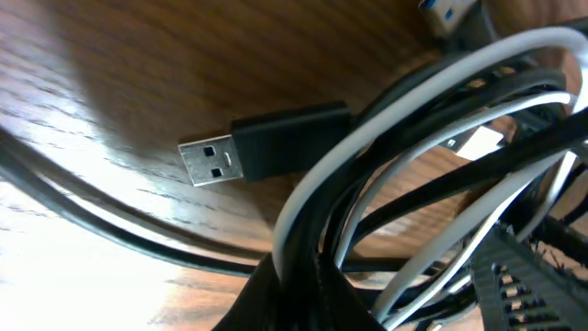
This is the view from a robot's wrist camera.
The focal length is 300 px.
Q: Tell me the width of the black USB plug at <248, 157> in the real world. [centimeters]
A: About 1.7 cm.
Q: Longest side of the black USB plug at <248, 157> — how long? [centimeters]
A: around 4.5 cm
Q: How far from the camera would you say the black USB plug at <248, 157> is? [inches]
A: Maybe 3.2 in.
